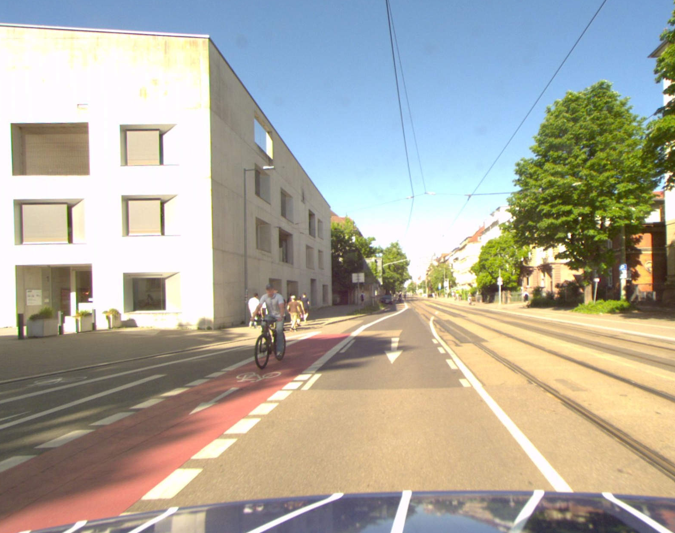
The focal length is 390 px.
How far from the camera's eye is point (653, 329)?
1302 centimetres

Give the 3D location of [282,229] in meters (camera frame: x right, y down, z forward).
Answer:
(-3.66, -2.66, 30.00)

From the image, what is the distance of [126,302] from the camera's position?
20.3 m

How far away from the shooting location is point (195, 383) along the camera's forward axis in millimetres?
8157

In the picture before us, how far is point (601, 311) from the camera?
22619 millimetres

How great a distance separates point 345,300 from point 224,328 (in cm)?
3408

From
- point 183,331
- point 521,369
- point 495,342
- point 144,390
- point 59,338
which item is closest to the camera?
point 521,369

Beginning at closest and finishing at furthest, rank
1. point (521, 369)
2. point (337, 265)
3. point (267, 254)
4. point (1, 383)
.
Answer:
1. point (521, 369)
2. point (1, 383)
3. point (267, 254)
4. point (337, 265)

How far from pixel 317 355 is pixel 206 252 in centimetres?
1052

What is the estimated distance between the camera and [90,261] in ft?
67.4

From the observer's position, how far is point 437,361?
8761mm

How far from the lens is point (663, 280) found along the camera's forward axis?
30.0 metres

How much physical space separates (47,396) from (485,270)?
165 ft

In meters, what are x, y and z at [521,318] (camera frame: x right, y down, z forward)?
(10.62, 2.91, 20.61)

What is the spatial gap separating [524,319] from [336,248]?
3575cm

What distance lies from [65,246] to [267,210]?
10.6 meters

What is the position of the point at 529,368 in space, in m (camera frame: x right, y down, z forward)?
(3.93, 2.08, 7.25)

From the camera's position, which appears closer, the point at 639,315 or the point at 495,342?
the point at 495,342

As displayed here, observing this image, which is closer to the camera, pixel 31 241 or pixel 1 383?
pixel 1 383

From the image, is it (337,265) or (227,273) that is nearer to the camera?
(227,273)

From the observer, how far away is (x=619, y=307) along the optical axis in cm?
2318

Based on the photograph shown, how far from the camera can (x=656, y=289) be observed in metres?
30.0

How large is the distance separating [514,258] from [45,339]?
51.7 metres
